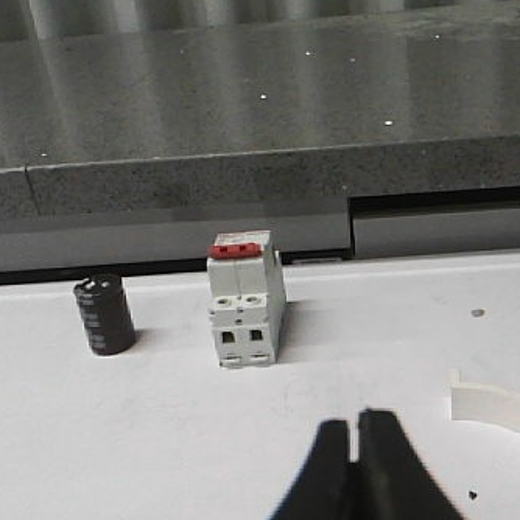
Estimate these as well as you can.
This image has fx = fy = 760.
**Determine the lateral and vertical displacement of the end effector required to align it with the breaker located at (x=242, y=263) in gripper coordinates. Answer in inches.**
left by 2.8in; down by 3.6in

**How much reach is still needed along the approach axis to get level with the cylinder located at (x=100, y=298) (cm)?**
35.0cm

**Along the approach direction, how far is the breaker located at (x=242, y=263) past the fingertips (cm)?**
33.5cm

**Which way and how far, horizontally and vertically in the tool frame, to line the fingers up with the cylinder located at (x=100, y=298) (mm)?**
left by 164mm; down by 120mm

